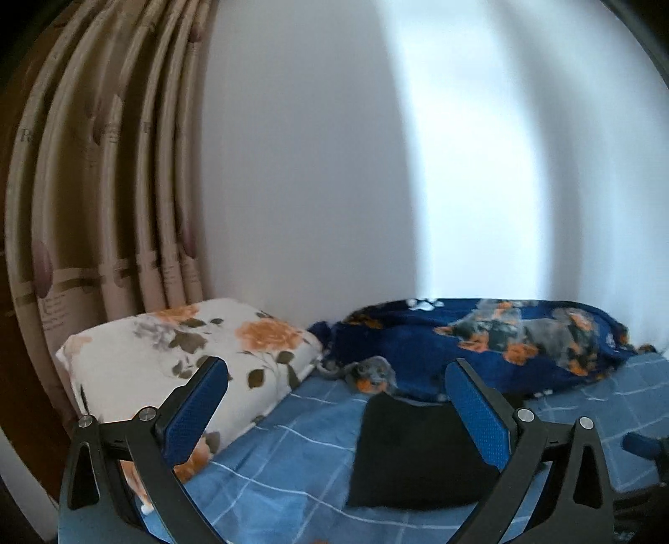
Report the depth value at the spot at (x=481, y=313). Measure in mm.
535 millimetres
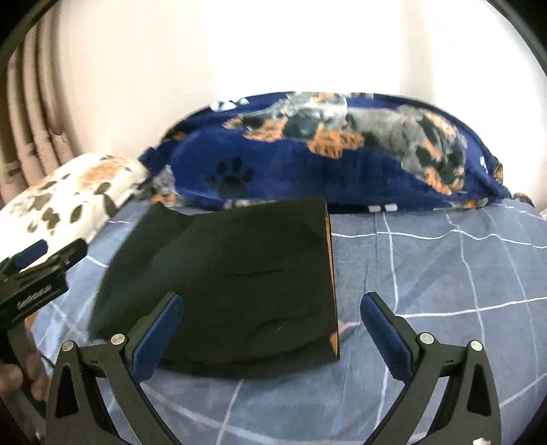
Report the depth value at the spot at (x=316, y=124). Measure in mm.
281 millimetres
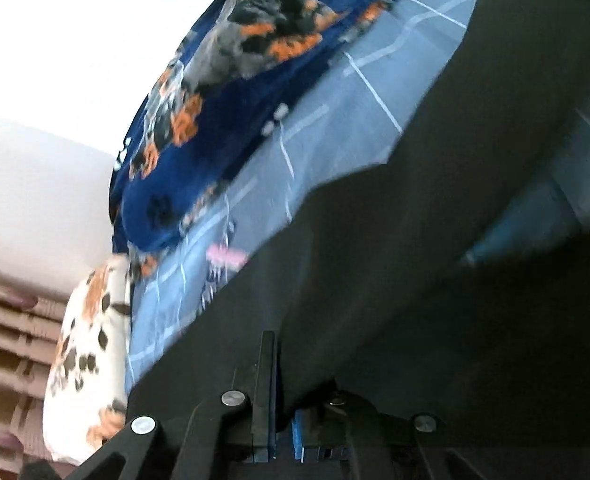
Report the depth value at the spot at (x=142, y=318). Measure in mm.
510 millimetres
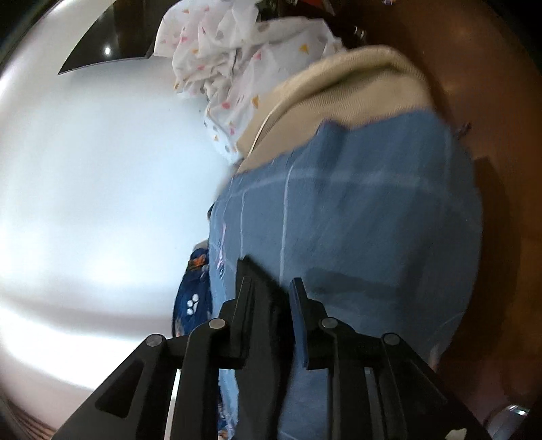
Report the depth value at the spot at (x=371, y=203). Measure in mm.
104 millimetres
